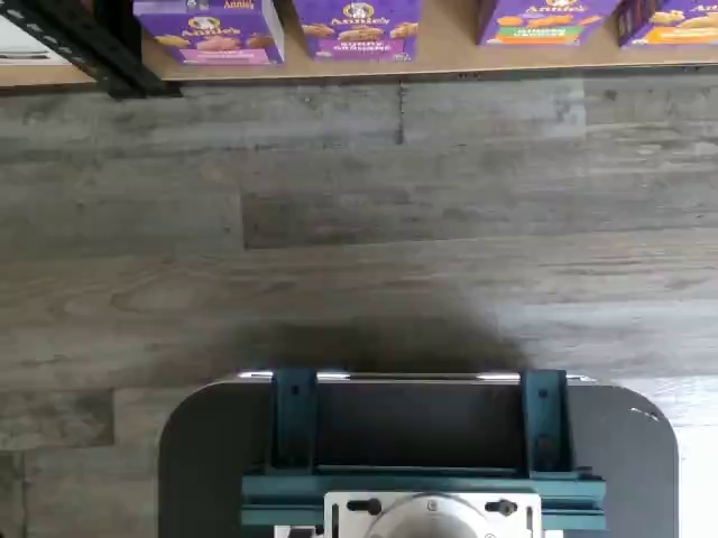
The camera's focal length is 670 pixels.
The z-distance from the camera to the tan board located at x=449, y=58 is 91.8 centimetres.
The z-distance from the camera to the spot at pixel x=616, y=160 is 98.0 centimetres.
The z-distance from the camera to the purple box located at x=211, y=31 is 77.9 centimetres.
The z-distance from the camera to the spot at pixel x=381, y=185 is 98.7 centimetres.
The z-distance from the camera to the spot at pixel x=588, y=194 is 98.0 centimetres.
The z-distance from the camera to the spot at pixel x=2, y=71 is 92.1 centimetres.
